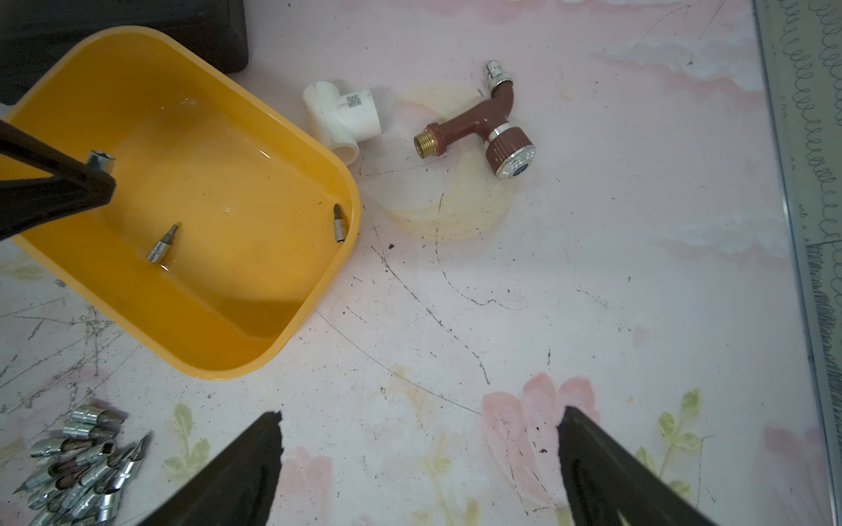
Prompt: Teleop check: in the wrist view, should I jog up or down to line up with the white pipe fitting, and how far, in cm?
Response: Roughly 7.6cm up.

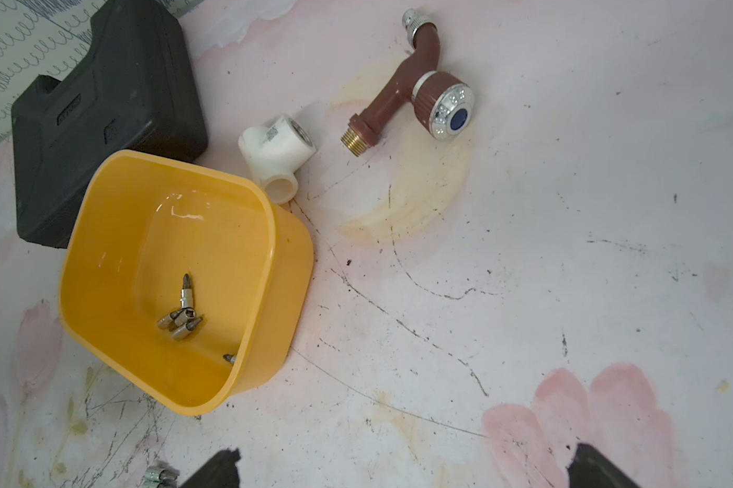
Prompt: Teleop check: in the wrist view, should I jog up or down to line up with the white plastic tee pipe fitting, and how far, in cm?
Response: Roughly 4.0cm up.

